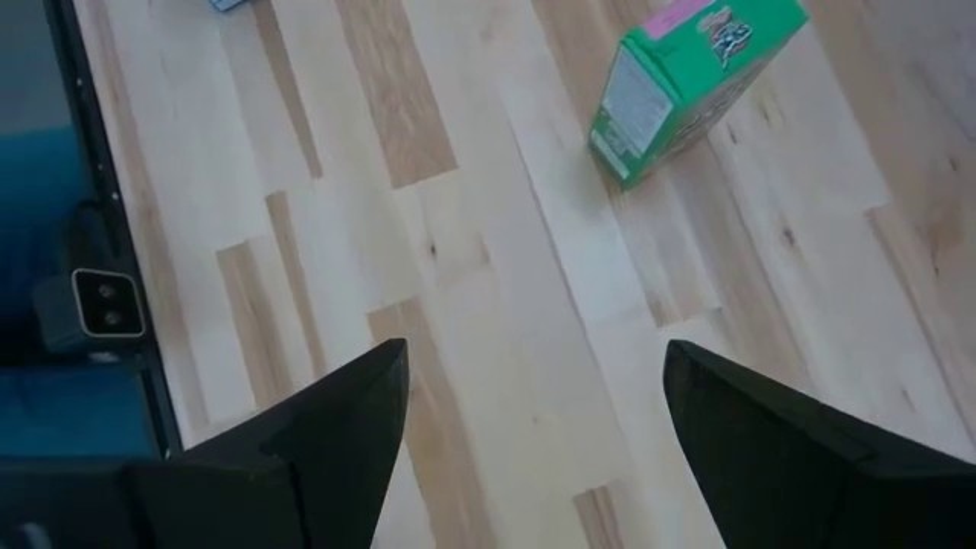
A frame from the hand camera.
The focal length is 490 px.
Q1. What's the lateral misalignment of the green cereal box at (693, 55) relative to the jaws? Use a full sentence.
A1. Taken left-right from the claw, the green cereal box at (693, 55) is located 7.5 cm right.

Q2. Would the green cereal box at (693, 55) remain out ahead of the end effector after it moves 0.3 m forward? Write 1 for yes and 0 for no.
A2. 0

